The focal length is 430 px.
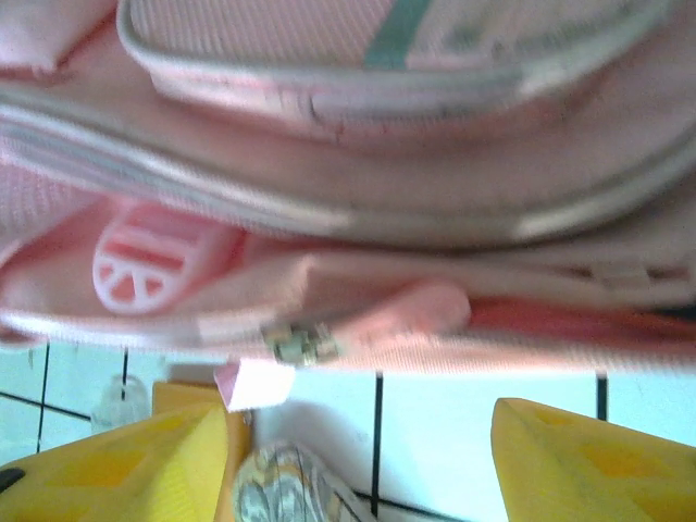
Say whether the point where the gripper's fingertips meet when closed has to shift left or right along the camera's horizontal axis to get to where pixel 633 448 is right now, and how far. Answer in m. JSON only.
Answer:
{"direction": "right", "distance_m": 0.044}

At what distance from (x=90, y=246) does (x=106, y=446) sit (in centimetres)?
6.6

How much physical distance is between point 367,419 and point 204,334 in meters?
0.14

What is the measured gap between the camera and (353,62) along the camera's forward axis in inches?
3.79

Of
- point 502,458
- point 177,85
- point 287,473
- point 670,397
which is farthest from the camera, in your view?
point 287,473

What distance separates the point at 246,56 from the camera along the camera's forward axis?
10.3cm

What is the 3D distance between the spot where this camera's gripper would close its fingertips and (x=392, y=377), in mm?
128

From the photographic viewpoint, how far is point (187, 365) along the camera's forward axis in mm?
281

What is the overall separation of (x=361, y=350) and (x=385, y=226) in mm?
29

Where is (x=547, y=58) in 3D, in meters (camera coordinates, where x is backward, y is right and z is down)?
(-0.089, 0.042, -0.043)

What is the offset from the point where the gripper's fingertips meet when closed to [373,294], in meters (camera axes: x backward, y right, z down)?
(-0.004, 0.004, -0.028)

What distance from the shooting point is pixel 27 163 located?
0.12m

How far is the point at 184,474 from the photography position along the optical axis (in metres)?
0.07

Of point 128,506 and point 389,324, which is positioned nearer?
point 128,506

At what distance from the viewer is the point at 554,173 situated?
0.09 m

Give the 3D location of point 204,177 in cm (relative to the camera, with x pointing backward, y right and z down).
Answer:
(-10.4, -3.5, -2.1)

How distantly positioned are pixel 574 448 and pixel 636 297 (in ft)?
0.13

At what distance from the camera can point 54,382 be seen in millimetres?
348

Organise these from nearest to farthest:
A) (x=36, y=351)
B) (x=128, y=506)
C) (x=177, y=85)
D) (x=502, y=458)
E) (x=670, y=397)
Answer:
(x=128, y=506)
(x=502, y=458)
(x=177, y=85)
(x=670, y=397)
(x=36, y=351)

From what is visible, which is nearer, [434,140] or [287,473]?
[434,140]

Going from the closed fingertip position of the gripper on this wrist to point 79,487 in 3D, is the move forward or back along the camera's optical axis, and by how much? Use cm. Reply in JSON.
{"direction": "back", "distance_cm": 3.3}

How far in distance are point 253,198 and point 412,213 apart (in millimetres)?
38

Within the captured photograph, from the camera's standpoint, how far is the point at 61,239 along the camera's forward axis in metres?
0.12

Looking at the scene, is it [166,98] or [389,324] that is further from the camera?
[166,98]

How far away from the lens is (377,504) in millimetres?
215

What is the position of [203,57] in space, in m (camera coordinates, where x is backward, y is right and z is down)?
(-0.106, -0.036, -0.052)

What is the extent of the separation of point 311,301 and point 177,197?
4.4 centimetres
